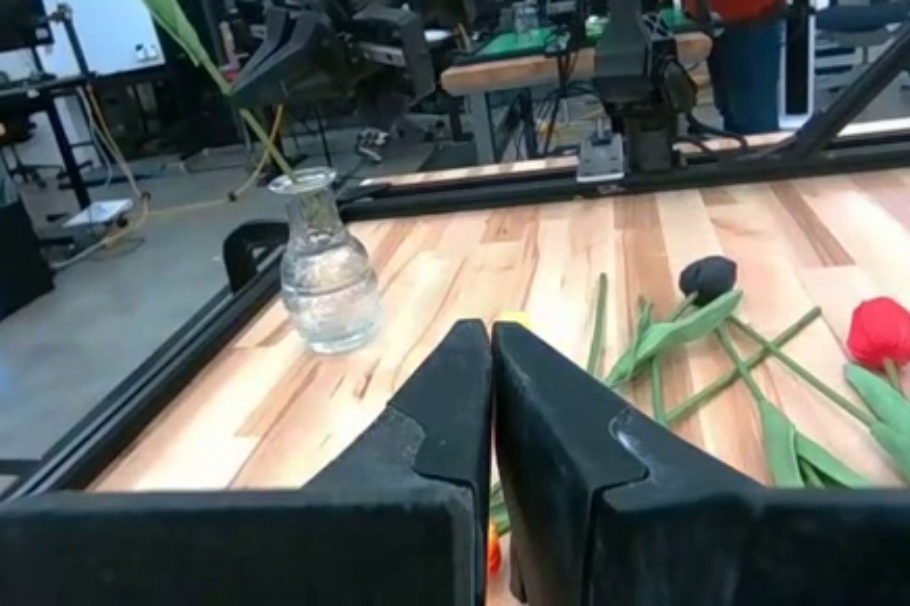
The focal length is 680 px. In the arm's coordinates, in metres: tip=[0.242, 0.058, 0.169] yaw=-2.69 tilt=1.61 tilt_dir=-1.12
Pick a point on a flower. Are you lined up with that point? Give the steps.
Flower: at (883, 332)
Where the gripper would land, going straight down: below the picture
Gap right in the picture ≈ 0.221 m
Gap up in the picture ≈ 0.241 m
Picture right, in the arm's axes = (cos(yaw), sin(yaw)) = (cos(-2.69), sin(-2.69)) = (-0.900, -0.436)
Picture up, in the arm's axes = (-sin(yaw), cos(yaw)) = (0.436, -0.900)
Move = gap right × picture right + gap up × picture up = 0.221 × (-0.900, -0.436) + 0.241 × (0.436, -0.900) = (-0.094, -0.313) m
New position = tip + move = (0.242, 0.058) + (-0.094, -0.313) = (0.148, -0.255) m
Length of the move = √((-0.094)² + (-0.313)²) = 0.327 m
Lined up (within 0.02 m)? 0.327 ≥ 0.02, so no
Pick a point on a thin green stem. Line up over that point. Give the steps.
Thin green stem: at (856, 411)
Where the gripper would land, going straight down: below the picture
Gap right in the picture ≈ 0.185 m
Gap up in the picture ≈ 0.205 m
Picture right, in the arm's axes = (cos(yaw), sin(yaw)) = (cos(-2.69), sin(-2.69)) = (-0.900, -0.436)
Picture up, in the arm's axes = (-sin(yaw), cos(yaw)) = (0.436, -0.900)
Move = gap right × picture right + gap up × picture up = 0.185 × (-0.900, -0.436) + 0.205 × (0.436, -0.900) = (-0.077, -0.265) m
New position = tip + move = (0.242, 0.058) + (-0.077, -0.265) = (0.165, -0.207) m
Length of the move = √((-0.077)² + (-0.265)²) = 0.276 m
Lined up before the move (within 0.02 m)? 0.276 ≥ 0.02, so no
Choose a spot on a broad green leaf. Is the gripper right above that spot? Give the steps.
Broad green leaf: at (838, 473)
Where the gripper would land, going straight down: below the picture
Gap right in the picture ≈ 0.144 m
Gap up in the picture ≈ 0.148 m
Picture right, in the arm's axes = (cos(yaw), sin(yaw)) = (cos(-2.69), sin(-2.69)) = (-0.900, -0.436)
Picture up, in the arm's axes = (-sin(yaw), cos(yaw)) = (0.436, -0.900)
Move = gap right × picture right + gap up × picture up = 0.144 × (-0.900, -0.436) + 0.148 × (0.436, -0.900) = (-0.065, -0.196) m
New position = tip + move = (0.242, 0.058) + (-0.065, -0.196) = (0.177, -0.138) m
Length of the move = √((-0.065)² + (-0.196)²) = 0.206 m
Lined up (within 0.02 m)? 0.206 ≥ 0.02, so no
